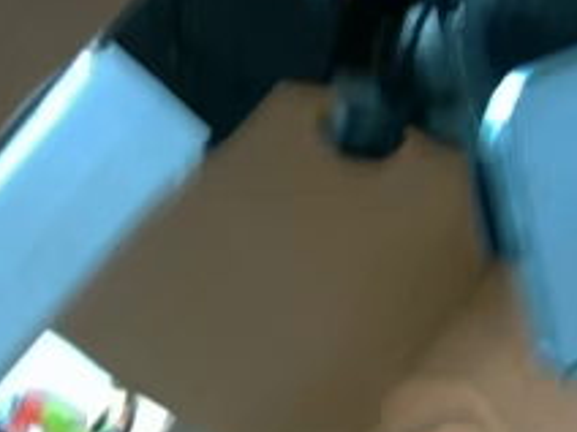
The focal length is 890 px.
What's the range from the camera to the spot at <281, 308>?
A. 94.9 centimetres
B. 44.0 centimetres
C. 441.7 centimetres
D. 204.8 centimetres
A
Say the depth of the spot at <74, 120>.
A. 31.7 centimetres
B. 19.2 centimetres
A
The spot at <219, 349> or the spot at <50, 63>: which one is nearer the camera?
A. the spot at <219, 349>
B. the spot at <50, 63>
B
